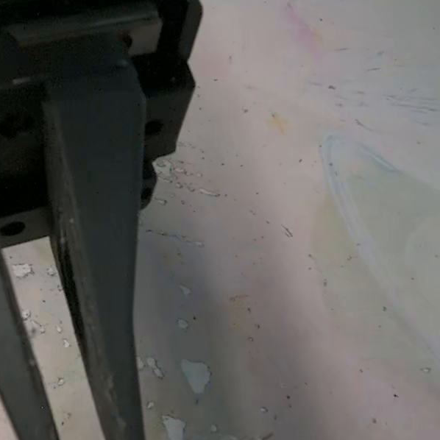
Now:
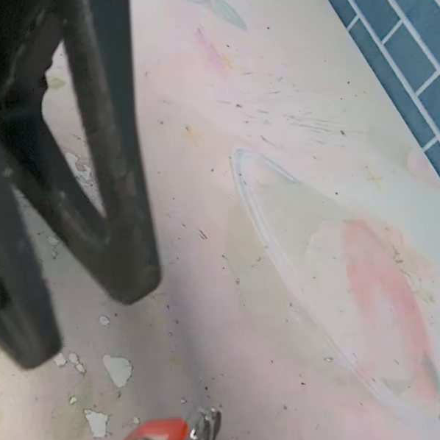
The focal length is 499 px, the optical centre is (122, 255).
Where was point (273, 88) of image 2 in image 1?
[371, 65]
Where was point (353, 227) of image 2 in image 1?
out of view
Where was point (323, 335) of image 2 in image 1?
[421, 343]
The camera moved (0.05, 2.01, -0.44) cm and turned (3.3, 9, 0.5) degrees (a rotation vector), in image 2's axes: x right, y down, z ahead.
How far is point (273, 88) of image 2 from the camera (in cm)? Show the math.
Match in image 1: (371, 65)
Lens distortion: small, but non-square pixels can throw off triangulation
Estimated depth: about 54.5 cm
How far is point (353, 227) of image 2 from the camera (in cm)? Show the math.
Match in image 1: out of view, so can't triangulate
Estimated depth: about 47.5 cm
